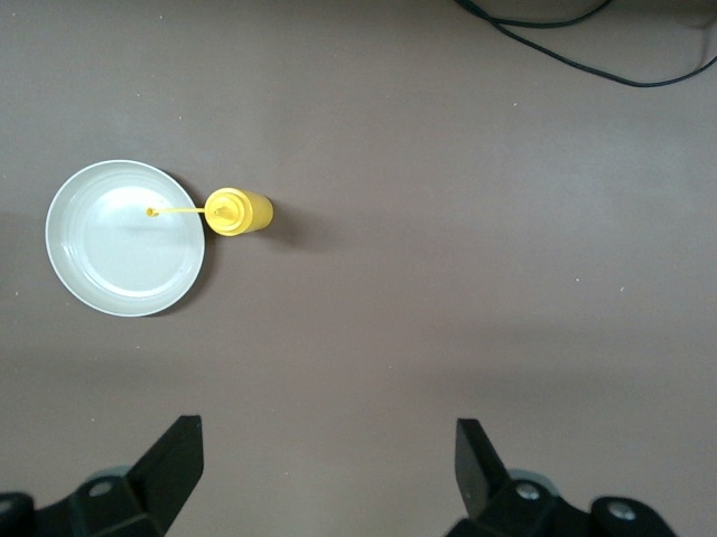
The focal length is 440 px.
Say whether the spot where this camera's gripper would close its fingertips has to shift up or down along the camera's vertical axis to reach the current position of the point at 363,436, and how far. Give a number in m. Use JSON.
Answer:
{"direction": "down", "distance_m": 0.175}

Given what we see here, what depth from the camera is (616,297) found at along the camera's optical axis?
593mm

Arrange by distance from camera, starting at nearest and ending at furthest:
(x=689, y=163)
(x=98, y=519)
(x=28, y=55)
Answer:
(x=98, y=519), (x=28, y=55), (x=689, y=163)

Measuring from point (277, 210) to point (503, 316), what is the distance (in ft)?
1.103

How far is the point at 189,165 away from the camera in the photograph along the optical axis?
0.559 metres

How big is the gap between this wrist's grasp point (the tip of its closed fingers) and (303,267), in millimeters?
424

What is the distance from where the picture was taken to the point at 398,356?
0.595 m

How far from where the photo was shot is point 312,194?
0.566 metres

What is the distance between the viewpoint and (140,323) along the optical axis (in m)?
0.583

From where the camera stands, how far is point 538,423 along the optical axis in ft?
2.008

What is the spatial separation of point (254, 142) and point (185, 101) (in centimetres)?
10.2

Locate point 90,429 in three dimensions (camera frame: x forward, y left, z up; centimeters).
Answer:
(59.8, 37.8, -22.2)

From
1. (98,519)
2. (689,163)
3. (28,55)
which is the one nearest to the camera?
(98,519)

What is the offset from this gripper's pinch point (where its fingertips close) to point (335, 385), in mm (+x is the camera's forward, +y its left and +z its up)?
(435, 25, -99)

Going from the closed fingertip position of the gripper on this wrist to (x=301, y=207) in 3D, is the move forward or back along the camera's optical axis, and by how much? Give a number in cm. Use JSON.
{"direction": "forward", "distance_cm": 40.4}

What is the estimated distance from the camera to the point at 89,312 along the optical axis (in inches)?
22.79

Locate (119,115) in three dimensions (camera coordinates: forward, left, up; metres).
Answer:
(0.550, 0.310, 0.198)

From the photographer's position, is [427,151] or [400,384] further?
[400,384]

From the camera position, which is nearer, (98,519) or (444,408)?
(98,519)

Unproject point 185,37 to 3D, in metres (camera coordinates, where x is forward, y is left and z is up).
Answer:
(0.540, 0.221, 0.293)

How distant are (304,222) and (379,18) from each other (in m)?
0.274

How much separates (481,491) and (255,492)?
23.23 inches

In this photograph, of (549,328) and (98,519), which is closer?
(98,519)

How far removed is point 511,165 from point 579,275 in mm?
178

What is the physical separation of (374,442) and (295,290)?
243 mm

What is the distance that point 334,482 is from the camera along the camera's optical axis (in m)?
0.616

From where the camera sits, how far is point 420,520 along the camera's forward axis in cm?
62.6
